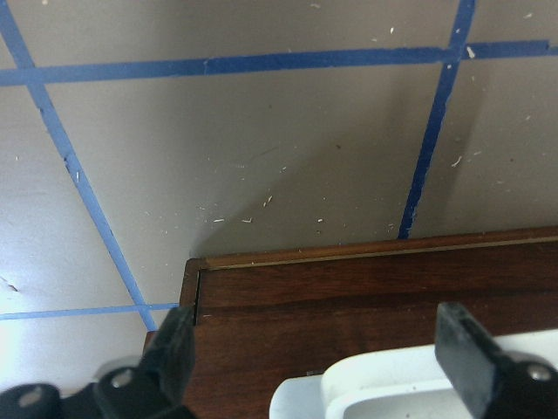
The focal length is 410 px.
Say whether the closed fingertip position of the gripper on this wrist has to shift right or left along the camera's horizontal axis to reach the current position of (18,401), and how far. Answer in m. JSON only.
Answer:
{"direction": "left", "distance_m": 0.070}

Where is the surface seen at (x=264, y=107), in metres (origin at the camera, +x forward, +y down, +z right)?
(0.249, -0.062, -0.013)

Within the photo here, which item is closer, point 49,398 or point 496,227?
point 49,398

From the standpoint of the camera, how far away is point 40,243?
320mm

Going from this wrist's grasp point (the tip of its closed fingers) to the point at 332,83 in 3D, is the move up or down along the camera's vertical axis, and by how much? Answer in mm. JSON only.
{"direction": "up", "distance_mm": 113}

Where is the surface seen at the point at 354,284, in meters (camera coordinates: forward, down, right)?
(0.313, 0.058, 0.053)

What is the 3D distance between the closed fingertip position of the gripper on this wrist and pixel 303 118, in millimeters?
136

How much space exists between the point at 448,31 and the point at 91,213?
26.5cm

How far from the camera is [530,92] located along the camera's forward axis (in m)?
0.253

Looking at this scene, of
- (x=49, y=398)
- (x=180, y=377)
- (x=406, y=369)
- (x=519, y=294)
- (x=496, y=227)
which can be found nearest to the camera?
(x=49, y=398)

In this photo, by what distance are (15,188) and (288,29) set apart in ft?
0.707

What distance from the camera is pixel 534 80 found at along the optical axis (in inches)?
9.73

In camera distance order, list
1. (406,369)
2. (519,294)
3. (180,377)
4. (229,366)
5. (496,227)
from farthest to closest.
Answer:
(496,227) → (519,294) → (229,366) → (406,369) → (180,377)

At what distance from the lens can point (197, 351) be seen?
0.916 feet

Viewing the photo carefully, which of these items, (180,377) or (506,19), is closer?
(180,377)

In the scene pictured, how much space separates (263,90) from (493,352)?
18.5 centimetres

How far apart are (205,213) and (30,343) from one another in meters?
0.273

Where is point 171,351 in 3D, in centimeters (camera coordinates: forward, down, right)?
(11.6, 4.0, -3.3)

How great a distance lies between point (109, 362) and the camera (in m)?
0.458

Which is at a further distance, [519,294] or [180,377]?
[519,294]

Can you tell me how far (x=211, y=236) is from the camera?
32.6 centimetres

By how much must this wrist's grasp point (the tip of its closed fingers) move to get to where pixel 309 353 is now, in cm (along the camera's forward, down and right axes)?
(11.6, 5.9, 0.5)

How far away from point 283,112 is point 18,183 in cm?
18.9

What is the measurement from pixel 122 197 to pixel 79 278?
111 millimetres

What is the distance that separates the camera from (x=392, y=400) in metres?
0.220

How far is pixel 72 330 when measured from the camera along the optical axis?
410 mm

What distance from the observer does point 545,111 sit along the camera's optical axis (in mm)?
263
